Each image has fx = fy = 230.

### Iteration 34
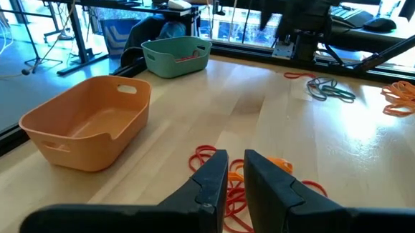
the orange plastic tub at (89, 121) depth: 35.0 centimeters

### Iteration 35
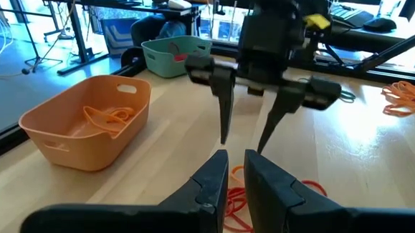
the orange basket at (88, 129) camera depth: 33.8 centimeters
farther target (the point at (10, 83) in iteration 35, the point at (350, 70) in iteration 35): the point at (10, 83) in iteration 35
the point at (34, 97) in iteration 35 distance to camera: 197.9 centimeters
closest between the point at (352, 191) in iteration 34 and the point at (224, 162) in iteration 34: the point at (224, 162) in iteration 34
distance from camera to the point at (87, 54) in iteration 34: 271.1 centimeters
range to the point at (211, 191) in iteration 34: 6.6 centimeters
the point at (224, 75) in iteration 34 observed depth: 54.5 centimeters
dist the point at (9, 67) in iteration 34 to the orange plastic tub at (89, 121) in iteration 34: 293.9 centimeters
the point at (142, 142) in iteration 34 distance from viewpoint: 32.3 centimeters
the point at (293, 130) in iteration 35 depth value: 36.6 centimeters
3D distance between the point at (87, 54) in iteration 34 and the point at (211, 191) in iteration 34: 308.3 centimeters
